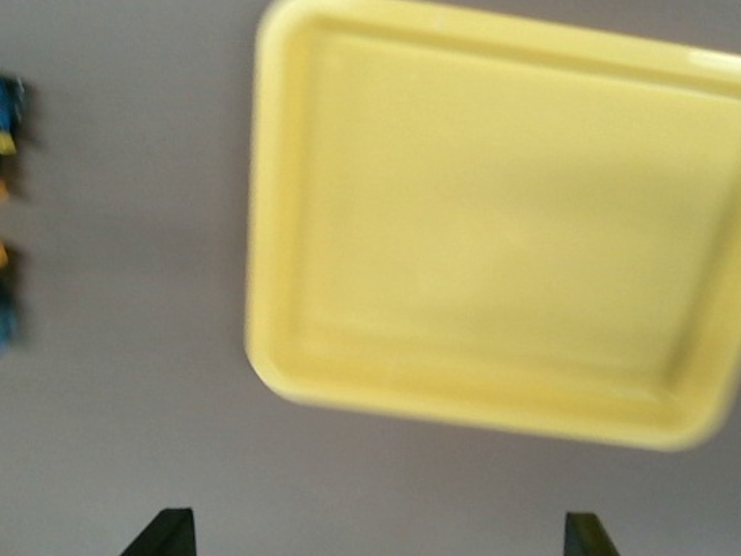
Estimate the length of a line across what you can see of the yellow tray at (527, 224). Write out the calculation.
Physical span ≈ 26.6 cm
Edges: (498, 427), (556, 24)
Span in the image = √((556 − 498)² + (427 − 24)²) = 407 px
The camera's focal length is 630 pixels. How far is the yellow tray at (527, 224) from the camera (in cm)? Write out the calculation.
Distance from the camera = focal length × physical span / span in the image = 630 × 26.6 / 407 = 41.2 cm
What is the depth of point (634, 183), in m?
0.405
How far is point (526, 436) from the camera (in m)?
0.487
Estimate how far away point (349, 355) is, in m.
0.459
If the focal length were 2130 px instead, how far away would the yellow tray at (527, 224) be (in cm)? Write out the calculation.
Distance from the camera = focal length × physical span / span in the image = 2130 × 26.6 / 407 = 139.2 cm
